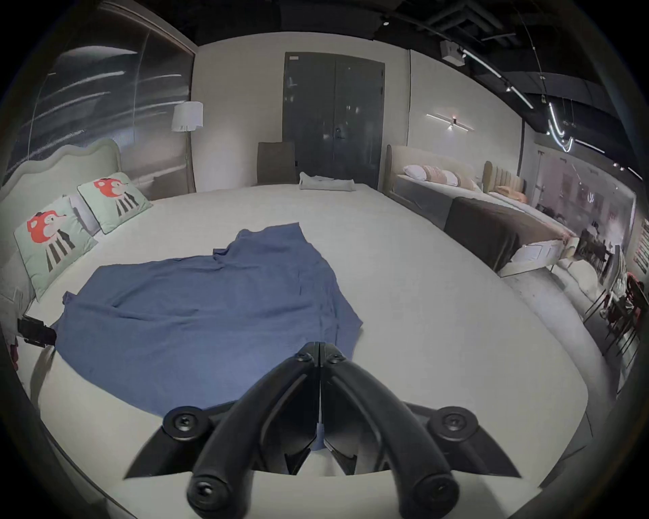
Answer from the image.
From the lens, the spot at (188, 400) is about 0.128 m away.
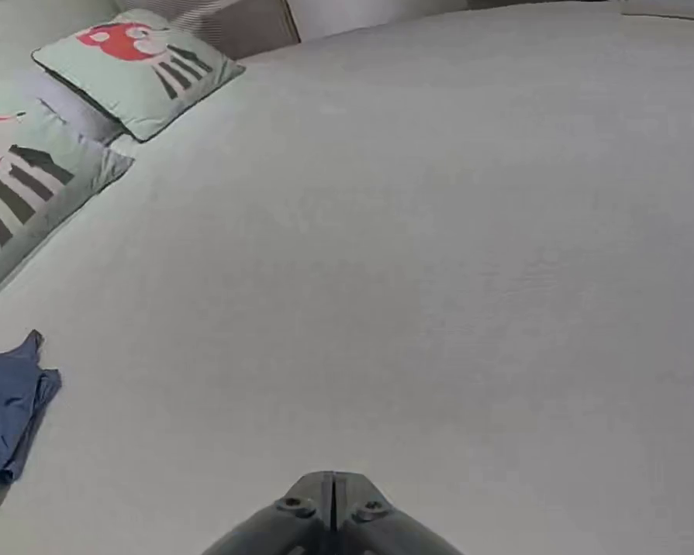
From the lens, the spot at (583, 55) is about 0.574 m away.
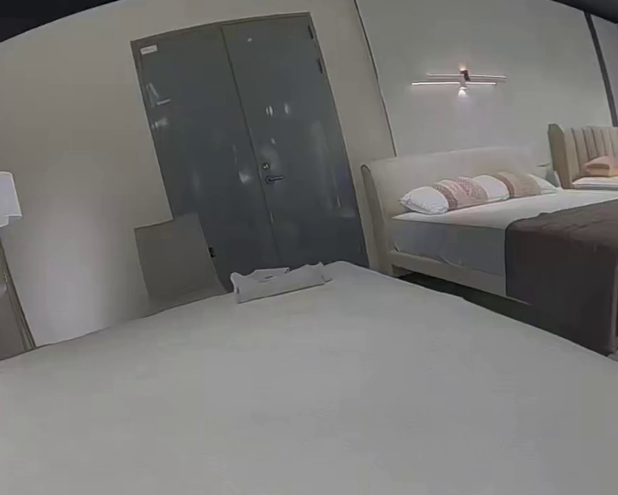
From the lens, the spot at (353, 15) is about 3.124 m away.
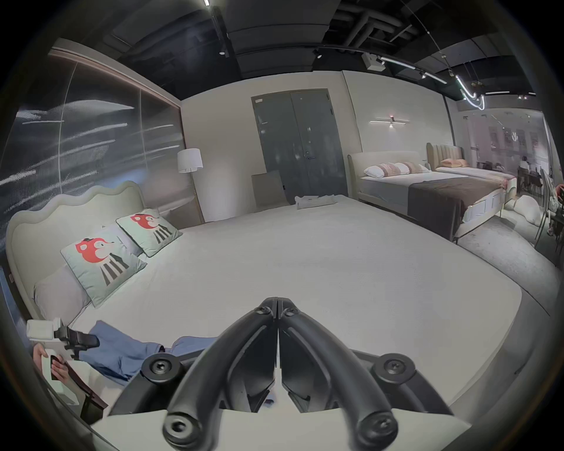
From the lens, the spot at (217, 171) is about 2.751 m away.
